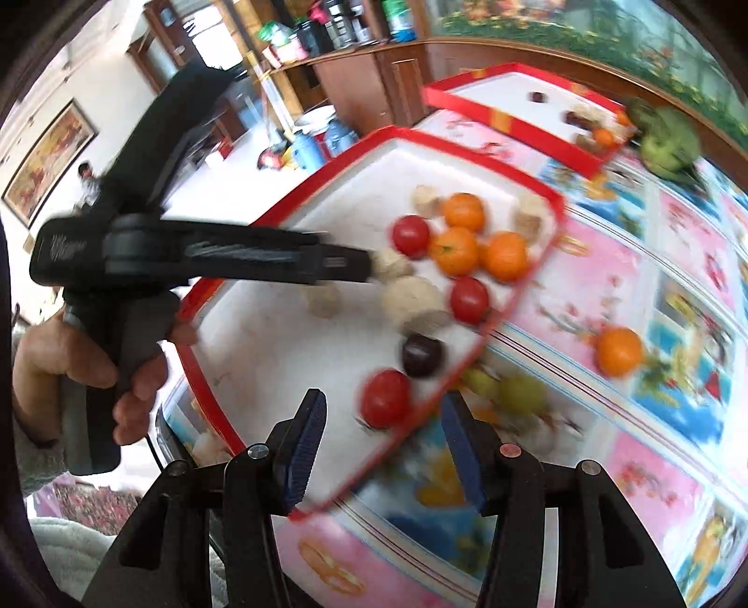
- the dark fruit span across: 2.5 centimetres
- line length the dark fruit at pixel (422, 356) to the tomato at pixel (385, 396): 3.1 centimetres
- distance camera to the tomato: 15.0 centimetres
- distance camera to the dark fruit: 15.9 centimetres
